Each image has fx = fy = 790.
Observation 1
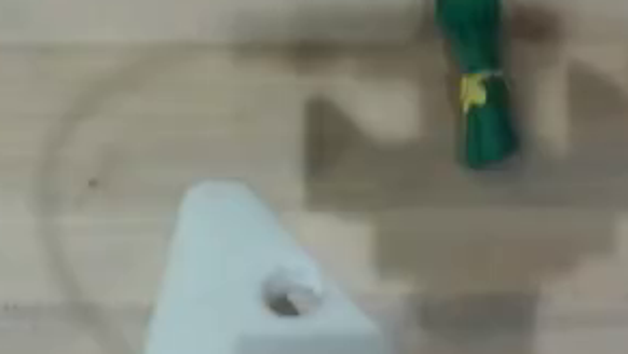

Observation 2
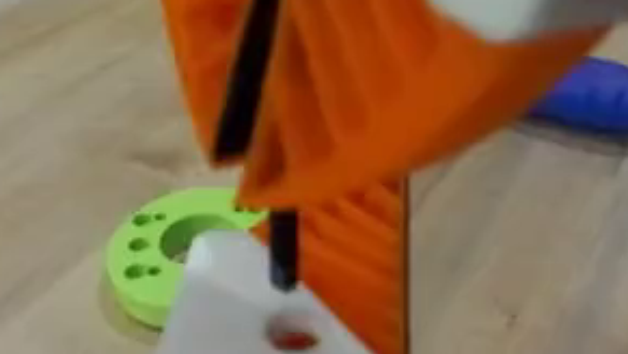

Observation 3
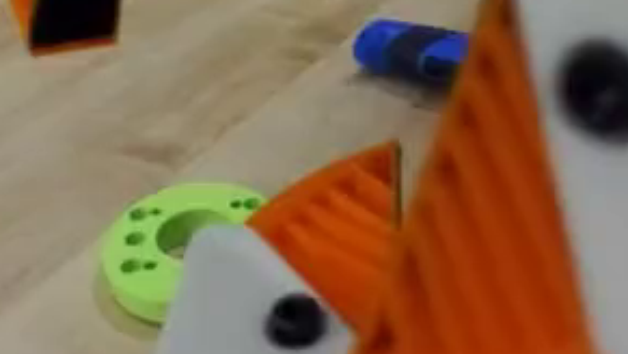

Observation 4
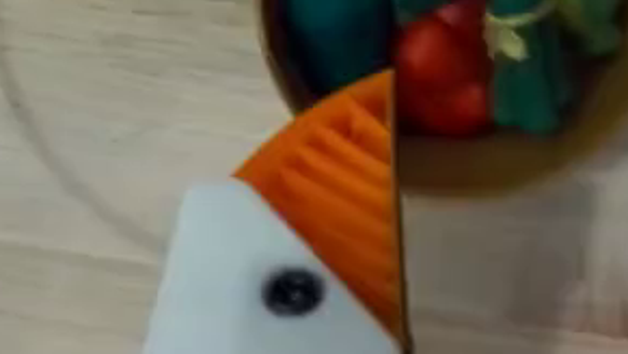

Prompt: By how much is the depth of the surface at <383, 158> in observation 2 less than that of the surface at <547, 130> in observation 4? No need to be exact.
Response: 0.20 meters

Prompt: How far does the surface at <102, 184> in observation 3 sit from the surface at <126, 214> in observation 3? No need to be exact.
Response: ~0.06 meters

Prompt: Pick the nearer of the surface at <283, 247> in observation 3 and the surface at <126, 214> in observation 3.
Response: The surface at <283, 247> in observation 3

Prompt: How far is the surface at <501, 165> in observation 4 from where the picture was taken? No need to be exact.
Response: ~0.30 meters

